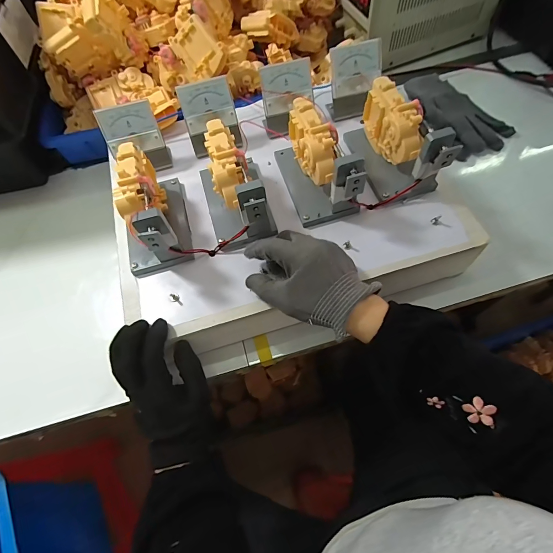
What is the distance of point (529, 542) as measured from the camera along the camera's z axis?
0.20m

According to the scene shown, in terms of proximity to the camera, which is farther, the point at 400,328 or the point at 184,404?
the point at 184,404

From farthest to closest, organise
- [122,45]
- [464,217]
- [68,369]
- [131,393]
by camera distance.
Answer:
[68,369] → [122,45] → [464,217] → [131,393]

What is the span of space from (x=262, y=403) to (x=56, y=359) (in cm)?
60.3

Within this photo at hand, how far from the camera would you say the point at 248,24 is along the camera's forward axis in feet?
1.68

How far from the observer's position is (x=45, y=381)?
0.62m

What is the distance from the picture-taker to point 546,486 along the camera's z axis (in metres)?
0.26

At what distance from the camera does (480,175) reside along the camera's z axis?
506 mm

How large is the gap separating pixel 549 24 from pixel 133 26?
0.69 meters

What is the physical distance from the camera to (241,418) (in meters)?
1.04

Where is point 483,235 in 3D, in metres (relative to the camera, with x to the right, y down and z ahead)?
(0.227, -0.044, 0.367)

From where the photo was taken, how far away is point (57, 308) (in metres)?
0.65

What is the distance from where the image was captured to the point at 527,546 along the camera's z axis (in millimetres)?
204

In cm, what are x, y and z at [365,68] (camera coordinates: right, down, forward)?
(11.3, -26.3, 42.5)

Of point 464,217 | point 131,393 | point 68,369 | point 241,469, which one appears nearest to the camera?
point 131,393

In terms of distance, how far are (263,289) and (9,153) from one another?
0.45 metres

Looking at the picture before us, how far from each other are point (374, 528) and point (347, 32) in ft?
2.33

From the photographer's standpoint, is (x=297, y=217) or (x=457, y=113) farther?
(x=457, y=113)

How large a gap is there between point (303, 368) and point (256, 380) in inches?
6.05

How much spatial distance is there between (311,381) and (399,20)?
2.975ft

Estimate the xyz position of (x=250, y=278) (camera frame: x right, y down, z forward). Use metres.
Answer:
(-0.025, 0.002, 0.332)

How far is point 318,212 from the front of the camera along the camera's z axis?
38.2 cm

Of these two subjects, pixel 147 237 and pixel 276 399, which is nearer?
pixel 147 237
